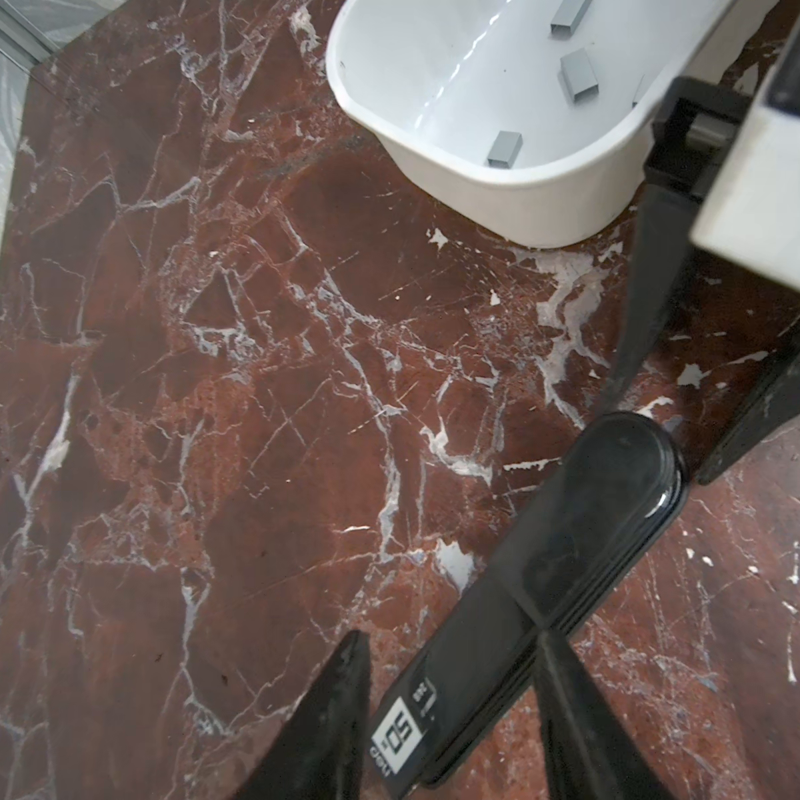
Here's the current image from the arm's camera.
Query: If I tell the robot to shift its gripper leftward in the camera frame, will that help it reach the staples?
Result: no
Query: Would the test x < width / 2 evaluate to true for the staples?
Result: no
